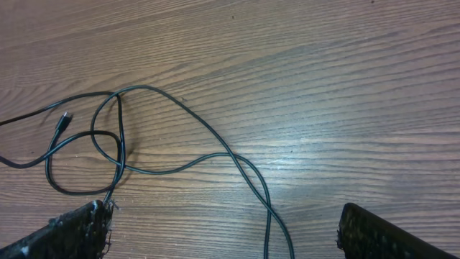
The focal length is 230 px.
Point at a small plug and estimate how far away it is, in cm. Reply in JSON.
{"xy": [66, 118], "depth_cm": 35.5}
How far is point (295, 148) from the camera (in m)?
0.27
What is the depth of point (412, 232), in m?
0.23
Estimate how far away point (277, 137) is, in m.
0.28
